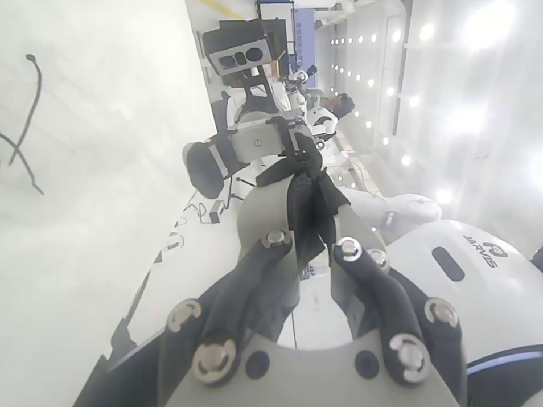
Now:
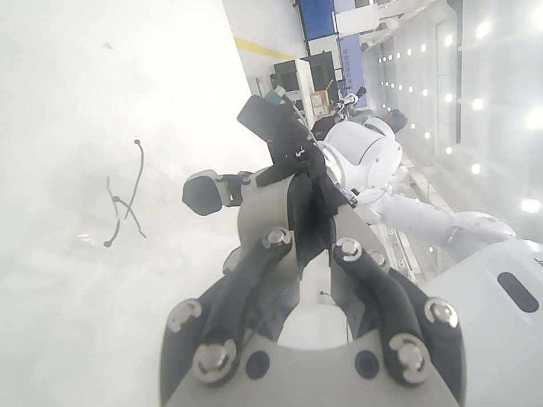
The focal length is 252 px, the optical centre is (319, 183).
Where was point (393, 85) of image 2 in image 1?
[342, 70]
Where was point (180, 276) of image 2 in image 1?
[94, 246]
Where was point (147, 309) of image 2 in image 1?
[44, 284]
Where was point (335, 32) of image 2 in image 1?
[290, 0]
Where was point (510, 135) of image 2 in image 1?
[436, 133]
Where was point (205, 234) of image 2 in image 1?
[129, 197]
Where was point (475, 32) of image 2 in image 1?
[420, 33]
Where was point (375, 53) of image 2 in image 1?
[329, 34]
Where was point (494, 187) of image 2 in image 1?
[419, 178]
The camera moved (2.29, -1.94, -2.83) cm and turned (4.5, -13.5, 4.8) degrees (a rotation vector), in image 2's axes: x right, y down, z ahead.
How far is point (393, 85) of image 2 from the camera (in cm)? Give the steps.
Match in image 1: (342, 70)
Lens distortion: small
Corrected for the turn = (342, 70) rotated by (-4.5, 13.5, -4.8) degrees = (393, 84)
Disparity in y = 84 - 85 = -1 px, too small to triangulate
Depth by eye ≈ 652.0 cm
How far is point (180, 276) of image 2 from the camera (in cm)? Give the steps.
Match in image 1: (94, 246)
Lens distortion: small
Corrected for the turn = (94, 246) rotated by (-4.5, 13.5, -4.8) degrees = (186, 270)
Disparity in x = 186 - 180 = 6 px, too small to triangulate
Depth by eye ≈ 37.4 cm
